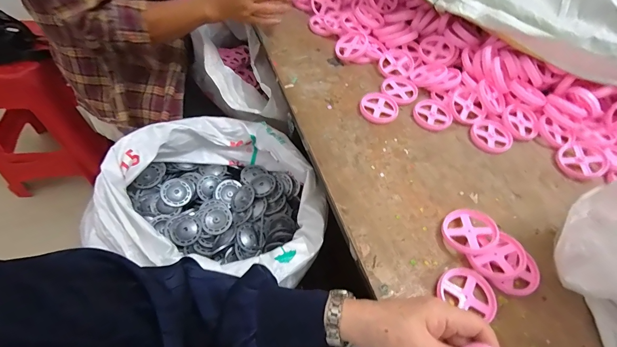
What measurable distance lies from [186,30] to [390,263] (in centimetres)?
56.2

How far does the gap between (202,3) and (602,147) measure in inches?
29.24

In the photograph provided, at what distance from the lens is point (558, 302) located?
14.99 inches

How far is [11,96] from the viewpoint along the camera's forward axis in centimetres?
89.3

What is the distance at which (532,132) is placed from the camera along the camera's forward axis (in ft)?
1.755

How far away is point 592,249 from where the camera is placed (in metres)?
0.310

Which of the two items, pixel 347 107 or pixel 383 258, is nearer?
pixel 383 258

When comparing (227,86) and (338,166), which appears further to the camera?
(227,86)

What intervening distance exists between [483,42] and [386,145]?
29.9 centimetres

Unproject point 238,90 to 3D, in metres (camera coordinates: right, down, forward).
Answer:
(-0.156, -0.186, 0.707)

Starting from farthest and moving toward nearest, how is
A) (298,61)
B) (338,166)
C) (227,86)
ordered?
1. (227,86)
2. (298,61)
3. (338,166)

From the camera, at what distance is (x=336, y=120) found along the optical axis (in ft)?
1.718

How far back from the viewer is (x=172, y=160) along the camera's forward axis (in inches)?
25.92

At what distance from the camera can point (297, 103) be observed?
535 mm

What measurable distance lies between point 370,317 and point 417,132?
1.069ft

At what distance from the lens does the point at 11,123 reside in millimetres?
1247

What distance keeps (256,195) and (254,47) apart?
0.372 m

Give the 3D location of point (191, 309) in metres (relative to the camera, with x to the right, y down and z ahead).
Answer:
(-0.123, 0.143, 0.331)

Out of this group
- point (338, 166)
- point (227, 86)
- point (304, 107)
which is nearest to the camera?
point (338, 166)

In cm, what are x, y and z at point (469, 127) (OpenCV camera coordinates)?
(27.3, -7.7, 53.5)

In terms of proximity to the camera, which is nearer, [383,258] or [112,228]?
[383,258]

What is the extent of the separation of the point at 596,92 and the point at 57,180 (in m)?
1.563

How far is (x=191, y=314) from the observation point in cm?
33.0
